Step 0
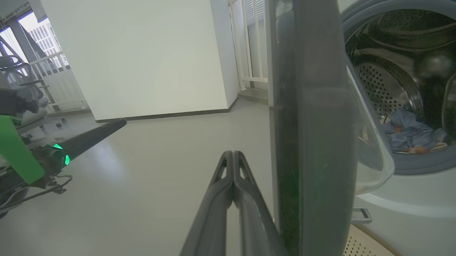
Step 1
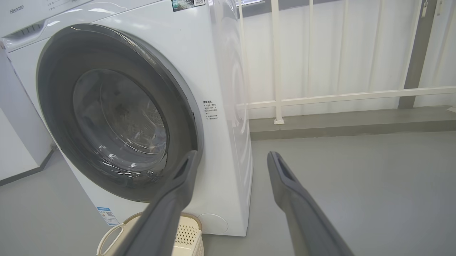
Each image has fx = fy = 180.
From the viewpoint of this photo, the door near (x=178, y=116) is 1.2 ft away.
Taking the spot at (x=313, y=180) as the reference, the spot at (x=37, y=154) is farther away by 1.9 ft.
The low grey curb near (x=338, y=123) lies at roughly 3.6 ft from the camera.
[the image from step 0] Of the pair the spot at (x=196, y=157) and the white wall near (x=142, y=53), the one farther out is the white wall near (x=142, y=53).
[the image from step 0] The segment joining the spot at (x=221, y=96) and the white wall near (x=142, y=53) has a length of 3.0 ft.
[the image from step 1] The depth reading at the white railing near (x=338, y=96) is 3.5 ft.
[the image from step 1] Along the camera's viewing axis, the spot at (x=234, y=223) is 1.8 ft out.
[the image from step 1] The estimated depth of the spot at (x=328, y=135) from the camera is 3.6 ft.
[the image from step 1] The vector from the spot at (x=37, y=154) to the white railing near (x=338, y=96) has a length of 7.6 ft.
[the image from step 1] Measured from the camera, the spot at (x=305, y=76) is 3.5 ft away.
